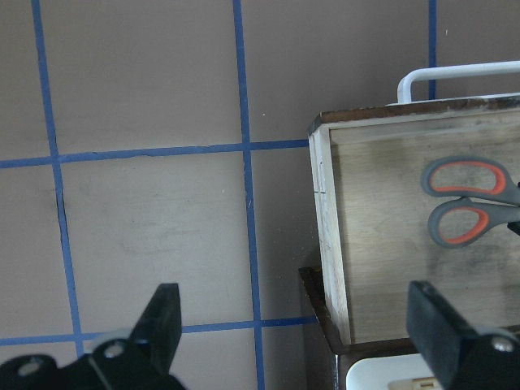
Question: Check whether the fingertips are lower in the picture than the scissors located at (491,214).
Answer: Yes.

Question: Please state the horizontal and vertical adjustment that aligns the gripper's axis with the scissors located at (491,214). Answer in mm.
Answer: Right: 206 millimetres, then down: 27 millimetres.

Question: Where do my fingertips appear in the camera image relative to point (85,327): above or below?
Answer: Above.

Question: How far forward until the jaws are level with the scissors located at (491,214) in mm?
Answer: 220 millimetres.

